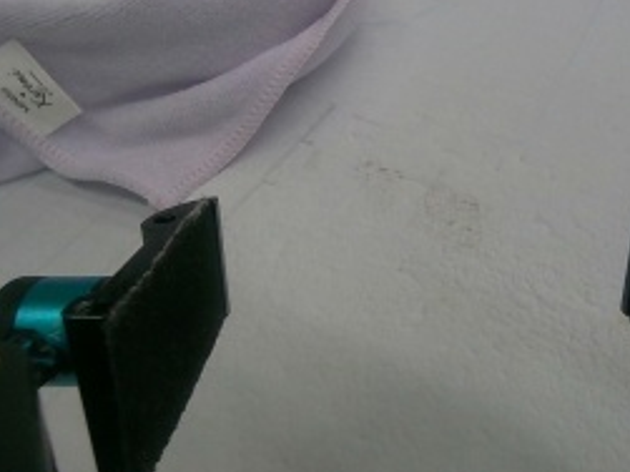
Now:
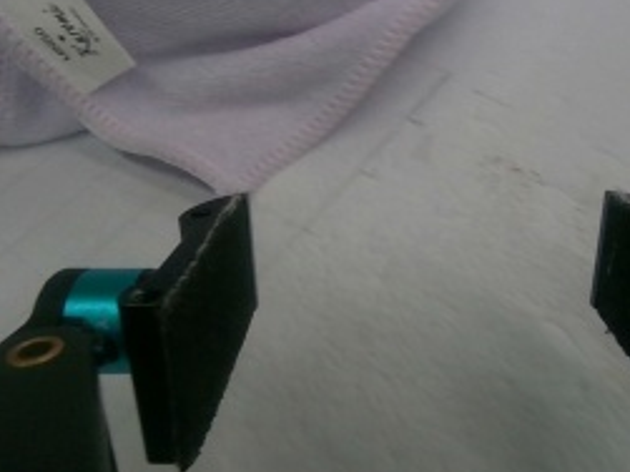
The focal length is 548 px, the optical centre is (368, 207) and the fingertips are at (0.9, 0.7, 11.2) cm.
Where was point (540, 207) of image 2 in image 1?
[399, 193]
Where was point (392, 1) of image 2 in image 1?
[278, 51]
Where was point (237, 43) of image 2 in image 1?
[161, 91]
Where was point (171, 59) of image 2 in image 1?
[111, 106]
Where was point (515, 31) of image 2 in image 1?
[387, 69]
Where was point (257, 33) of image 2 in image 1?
[176, 82]
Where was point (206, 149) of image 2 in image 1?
[141, 172]
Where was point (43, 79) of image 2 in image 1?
[8, 127]
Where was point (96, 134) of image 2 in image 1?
[52, 168]
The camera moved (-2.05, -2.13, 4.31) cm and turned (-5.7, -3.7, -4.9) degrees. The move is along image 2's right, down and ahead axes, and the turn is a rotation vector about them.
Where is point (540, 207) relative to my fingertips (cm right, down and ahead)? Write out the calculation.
In image 1: (399, 193)
Lens distortion: small
With the camera's turn undone = (399, 193) rotated by (5.7, 3.7, 4.9) degrees = (438, 142)
Parallax in x = 438 - 540 = -102 px
Pixels from centre = 438 - 368 = 70 px
Depth = (focal length * move right - pixels from centre * move ahead) / parallax = (548 * (-2.05) - 70 * 4.31) / (-102) = (-1123.4 - 301.7) / (-102) = -1425.1 / (-102) = 14.0 cm
Right of the camera = (x - centre x) * depth / focal length = (540 - 368) * 14.0 / 548 = 4.4 cm
Down from the camera = (y - centre y) * depth / focal length = (207 - 207) * 14.0 / 548 = 0.0 cm
Offset = (right, down, depth) - fingertips = (4.4, 0.0, 14.0) - (0.9, 0.7, 11.2) = (3.5, -0.7, 2.8) cm
If I closed now, would that point be between the fingertips? no
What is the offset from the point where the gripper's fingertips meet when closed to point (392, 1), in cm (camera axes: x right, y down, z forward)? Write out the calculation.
In image 1: (278, 51)
Lens distortion: small
With the camera's turn undone = (278, 51) rotated by (5.7, 3.7, 4.9) degrees = (328, -14)
Parallax in x = 328 - 392 = -64 px
Pixels from centre = 328 - 368 = -40 px
Depth = (focal length * move right - pixels from centre * move ahead) / parallax = (548 * (-2.05) - (-40) * 4.31) / (-64) = (-1123.4 - (-172.4)) / (-64) = -951 / (-64) = 14.9 cm
Right of the camera = (x - centre x) * depth / focal length = (392 - 368) * 14.9 / 548 = 0.7 cm
Down from the camera = (y - centre y) * depth / focal length = (1 - 207) * 14.9 / 548 = -5.6 cm
Offset = (right, down, depth) - fingertips = (0.7, -5.6, 14.9) - (0.9, 0.7, 11.2) = (-0.2, -6.3, 3.7) cm
If I closed now, would that point be between the fingertips? no
